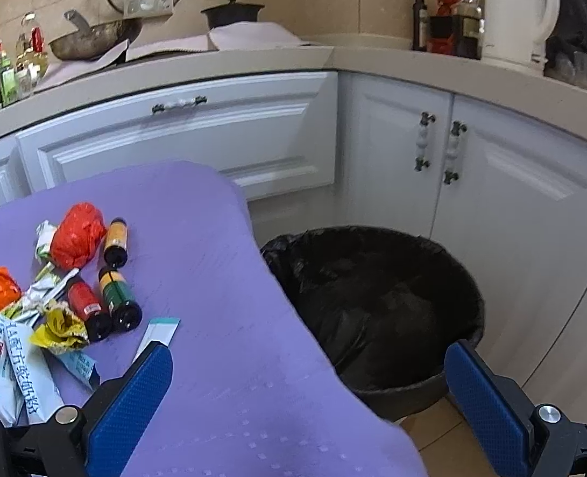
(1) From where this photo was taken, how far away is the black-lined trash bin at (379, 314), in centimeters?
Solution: about 46 cm
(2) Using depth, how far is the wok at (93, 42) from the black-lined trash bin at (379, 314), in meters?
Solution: about 0.94 m
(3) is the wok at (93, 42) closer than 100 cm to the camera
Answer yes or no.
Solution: yes
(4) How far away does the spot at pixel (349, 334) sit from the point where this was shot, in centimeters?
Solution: about 46 cm
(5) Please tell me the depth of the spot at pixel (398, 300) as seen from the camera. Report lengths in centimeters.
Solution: about 45 cm
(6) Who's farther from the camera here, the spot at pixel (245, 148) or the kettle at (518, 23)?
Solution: the spot at pixel (245, 148)
